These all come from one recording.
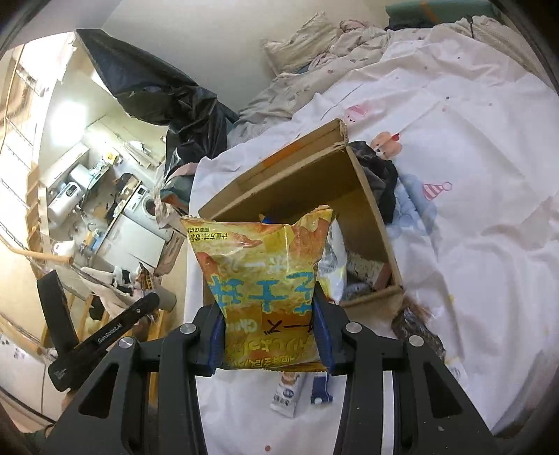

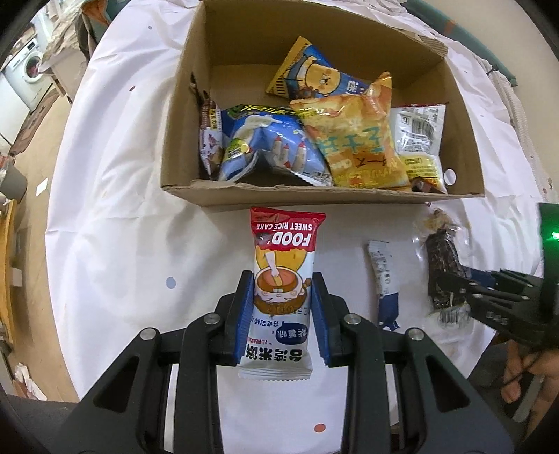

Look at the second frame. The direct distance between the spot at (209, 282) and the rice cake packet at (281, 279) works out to 87mm.
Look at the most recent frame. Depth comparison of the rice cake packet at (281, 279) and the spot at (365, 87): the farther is the spot at (365, 87).
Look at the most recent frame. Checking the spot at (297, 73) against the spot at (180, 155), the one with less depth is the spot at (180, 155).
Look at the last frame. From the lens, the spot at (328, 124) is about 148mm away.
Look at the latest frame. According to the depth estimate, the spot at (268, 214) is 121mm from the camera.
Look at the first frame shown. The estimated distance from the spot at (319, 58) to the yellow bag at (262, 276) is 1589mm.
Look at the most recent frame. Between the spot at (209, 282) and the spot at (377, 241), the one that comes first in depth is the spot at (209, 282).
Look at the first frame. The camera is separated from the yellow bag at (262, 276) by 96mm.
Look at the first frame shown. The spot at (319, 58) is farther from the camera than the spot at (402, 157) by 750mm.
